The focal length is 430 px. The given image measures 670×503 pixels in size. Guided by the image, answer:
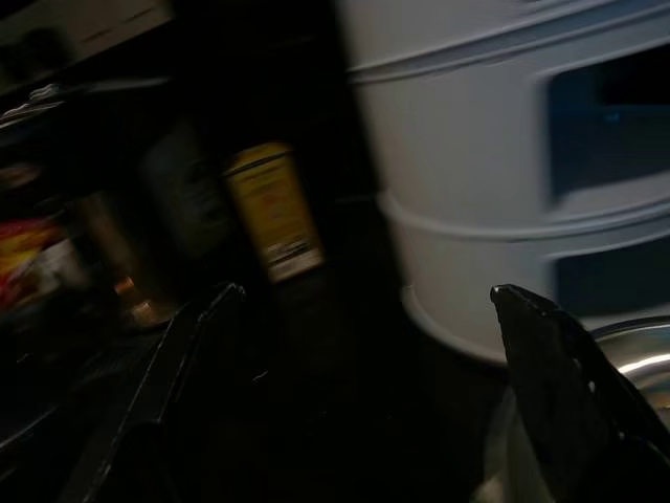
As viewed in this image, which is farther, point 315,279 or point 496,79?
point 315,279

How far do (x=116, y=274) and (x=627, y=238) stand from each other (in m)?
0.359

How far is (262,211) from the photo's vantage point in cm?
44.0

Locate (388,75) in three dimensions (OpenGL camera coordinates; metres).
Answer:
(0.029, 0.088, -0.224)

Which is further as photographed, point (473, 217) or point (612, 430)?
point (473, 217)

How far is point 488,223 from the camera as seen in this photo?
226 millimetres

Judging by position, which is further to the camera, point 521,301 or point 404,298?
point 404,298

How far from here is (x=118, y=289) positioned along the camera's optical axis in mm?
363

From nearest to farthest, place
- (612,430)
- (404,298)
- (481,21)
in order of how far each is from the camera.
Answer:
(612,430)
(481,21)
(404,298)

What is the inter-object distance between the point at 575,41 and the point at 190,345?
0.629 ft

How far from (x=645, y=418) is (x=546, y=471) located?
0.070 ft

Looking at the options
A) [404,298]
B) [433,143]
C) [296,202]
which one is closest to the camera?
[433,143]

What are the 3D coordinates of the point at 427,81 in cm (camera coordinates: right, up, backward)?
(4.6, 8.0, -21.0)

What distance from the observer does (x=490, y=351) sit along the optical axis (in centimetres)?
27.1

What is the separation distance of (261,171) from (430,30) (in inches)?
10.32

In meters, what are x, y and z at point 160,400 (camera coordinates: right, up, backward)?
(-0.027, -0.024, -0.066)

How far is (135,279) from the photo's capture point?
1.204 feet

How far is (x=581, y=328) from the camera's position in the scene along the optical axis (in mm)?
79

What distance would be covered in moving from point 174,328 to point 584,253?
0.206 m

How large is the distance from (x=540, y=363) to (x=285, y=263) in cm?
39.1

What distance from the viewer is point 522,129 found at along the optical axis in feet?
0.660

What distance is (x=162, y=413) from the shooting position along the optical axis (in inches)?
2.55

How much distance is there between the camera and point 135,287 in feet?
1.208
